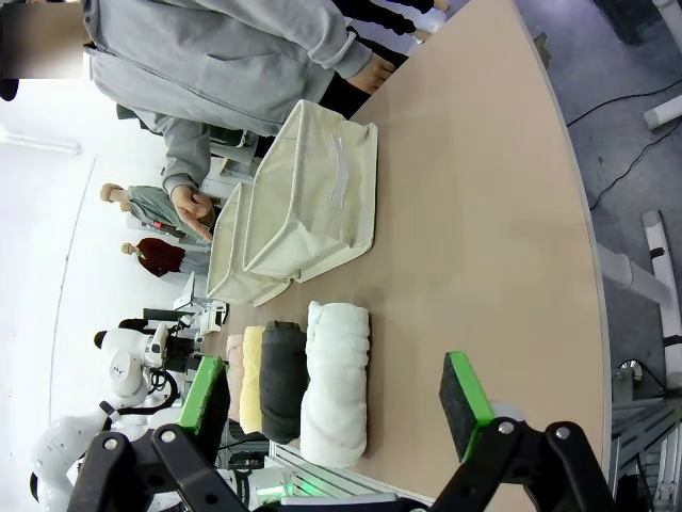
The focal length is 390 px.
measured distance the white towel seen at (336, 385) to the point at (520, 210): 11.6 inches.
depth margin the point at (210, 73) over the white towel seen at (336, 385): 7.4 inches.
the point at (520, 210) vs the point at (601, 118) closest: The point at (520, 210).
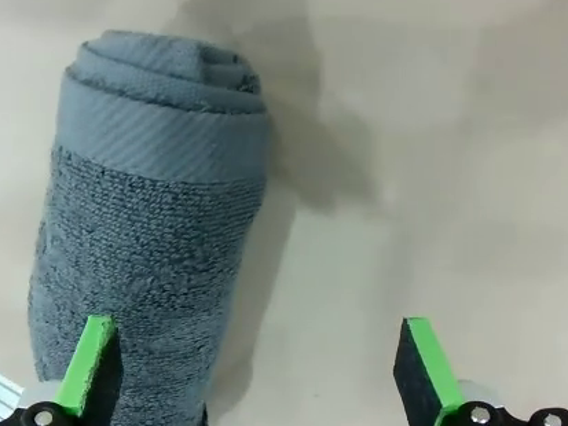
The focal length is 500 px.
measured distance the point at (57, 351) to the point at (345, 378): 5.3 inches.
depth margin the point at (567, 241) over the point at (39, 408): 3.9 inches.
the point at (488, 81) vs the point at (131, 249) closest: The point at (131, 249).
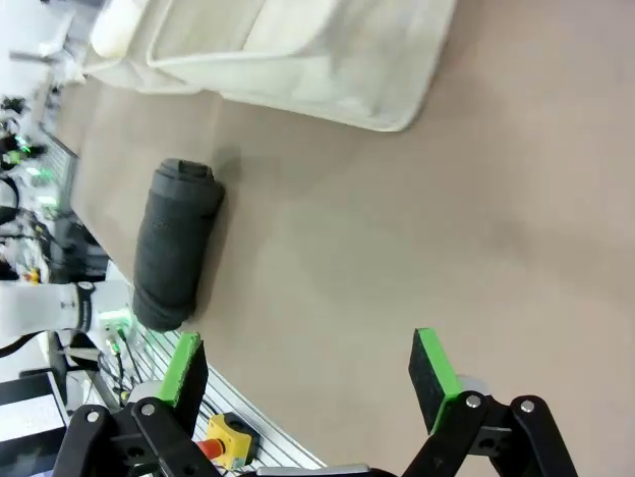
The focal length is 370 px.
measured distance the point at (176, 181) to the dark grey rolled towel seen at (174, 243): 2.6 inches.
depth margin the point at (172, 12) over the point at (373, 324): 2.0 inches.
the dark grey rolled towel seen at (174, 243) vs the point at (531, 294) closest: The point at (531, 294).
